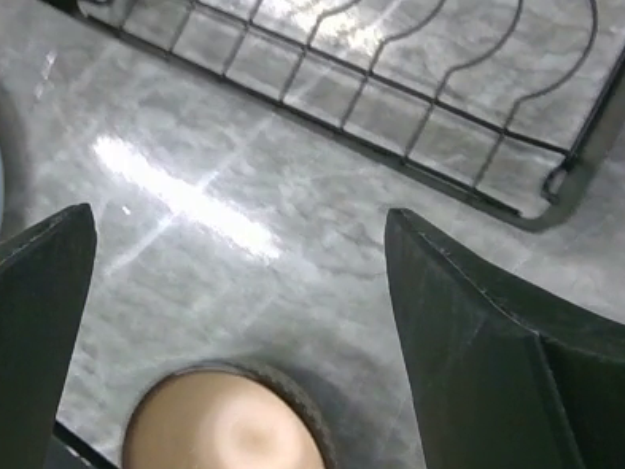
1. Where's the brown bowl at (x=226, y=444) relative to the claw, left or right?
left
2. Give me the depth of the brown bowl at (x=226, y=444).
355 millimetres
